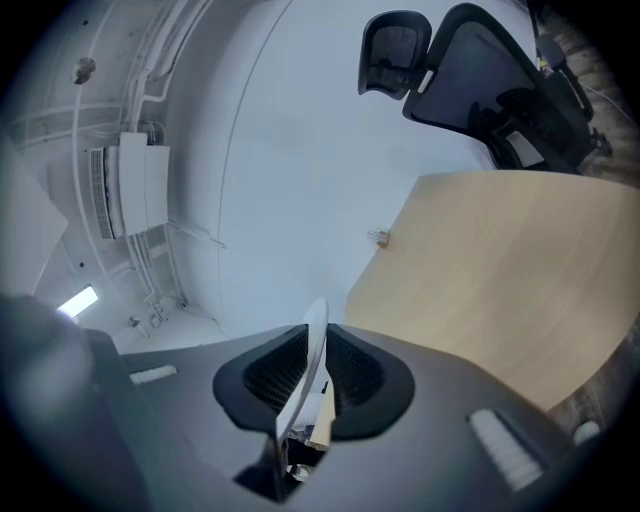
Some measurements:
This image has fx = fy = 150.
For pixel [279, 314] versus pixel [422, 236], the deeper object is pixel [279, 314].
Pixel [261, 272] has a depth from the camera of 139.5cm.
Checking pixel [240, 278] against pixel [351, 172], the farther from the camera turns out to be pixel [240, 278].
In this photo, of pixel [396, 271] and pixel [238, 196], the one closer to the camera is pixel [396, 271].
